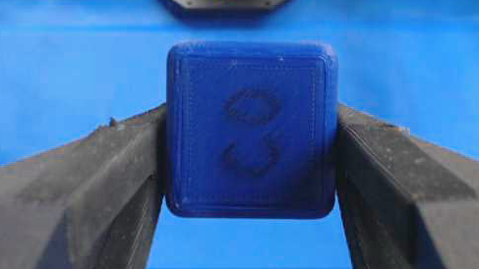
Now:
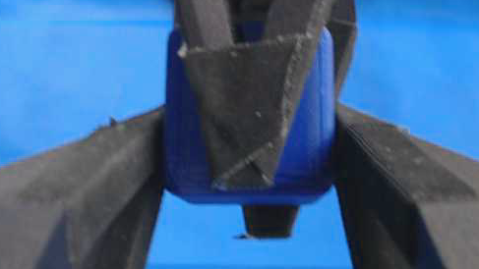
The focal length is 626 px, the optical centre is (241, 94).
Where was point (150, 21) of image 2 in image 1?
[141, 26]
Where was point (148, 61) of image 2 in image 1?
[139, 66]
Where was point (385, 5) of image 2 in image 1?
[375, 6]
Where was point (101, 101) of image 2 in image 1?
[93, 107]
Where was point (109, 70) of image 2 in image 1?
[101, 76]
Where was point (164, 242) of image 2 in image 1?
[159, 247]
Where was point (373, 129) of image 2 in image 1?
on the gripper
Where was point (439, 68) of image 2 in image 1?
[430, 68]
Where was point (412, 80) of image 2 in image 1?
[403, 81]
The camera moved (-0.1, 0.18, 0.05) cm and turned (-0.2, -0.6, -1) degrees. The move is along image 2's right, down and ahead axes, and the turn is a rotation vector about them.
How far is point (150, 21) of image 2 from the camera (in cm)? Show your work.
Same point in image 1: (141, 26)
Lens distortion: small
Without the rotation = (141, 26) rotated by (0.2, 0.6, 1) degrees = (149, 22)
Disparity in x = 149 - 150 = -1 px, too small to triangulate
Depth: about 63.8 cm
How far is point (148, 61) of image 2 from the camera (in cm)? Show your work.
Same point in image 1: (139, 66)
Lens distortion: small
Without the rotation = (139, 66) rotated by (0.2, 0.6, 1) degrees = (146, 62)
Disparity in x = 146 - 148 = -2 px, too small to triangulate
Depth: about 60.0 cm
